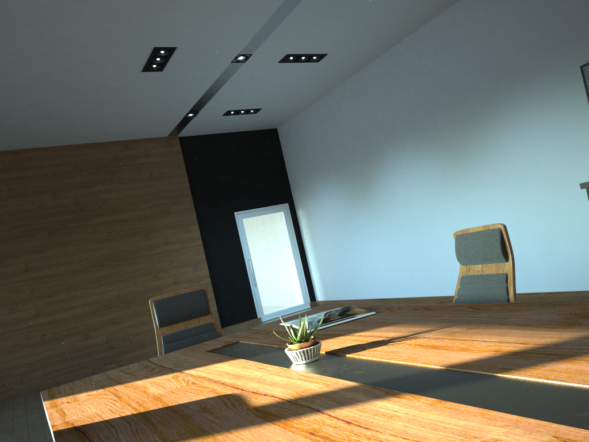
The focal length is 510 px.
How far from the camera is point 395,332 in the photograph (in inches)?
82.5

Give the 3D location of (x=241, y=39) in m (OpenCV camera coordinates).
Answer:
(-0.61, -2.36, 5.87)

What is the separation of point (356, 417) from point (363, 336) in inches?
37.2

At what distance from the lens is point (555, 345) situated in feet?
4.73

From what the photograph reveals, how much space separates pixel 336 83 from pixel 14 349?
6.49m

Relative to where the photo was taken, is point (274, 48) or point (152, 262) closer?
point (274, 48)

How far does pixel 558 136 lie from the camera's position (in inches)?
213

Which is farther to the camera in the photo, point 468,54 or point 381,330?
point 468,54

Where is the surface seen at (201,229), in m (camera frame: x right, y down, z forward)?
(-1.72, -0.28, 9.39)

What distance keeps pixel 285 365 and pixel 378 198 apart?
6410mm

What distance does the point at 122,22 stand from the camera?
4.89 metres

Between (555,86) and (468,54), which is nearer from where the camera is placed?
(555,86)

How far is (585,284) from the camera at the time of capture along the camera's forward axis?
17.9 ft

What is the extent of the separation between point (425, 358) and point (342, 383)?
281 mm

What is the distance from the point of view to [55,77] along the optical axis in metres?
5.76

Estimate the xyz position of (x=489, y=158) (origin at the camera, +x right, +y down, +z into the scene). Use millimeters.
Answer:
(2372, -1047, 6207)

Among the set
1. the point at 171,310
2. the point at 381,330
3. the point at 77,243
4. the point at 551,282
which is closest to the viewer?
the point at 381,330

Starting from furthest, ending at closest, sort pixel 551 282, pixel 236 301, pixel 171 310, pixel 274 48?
1. pixel 236 301
2. pixel 274 48
3. pixel 551 282
4. pixel 171 310

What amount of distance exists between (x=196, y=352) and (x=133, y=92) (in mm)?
5006

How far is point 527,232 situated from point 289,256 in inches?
203

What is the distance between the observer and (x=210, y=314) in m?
3.55

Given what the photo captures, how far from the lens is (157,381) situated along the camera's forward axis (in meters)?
2.20

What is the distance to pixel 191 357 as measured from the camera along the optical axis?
264 cm
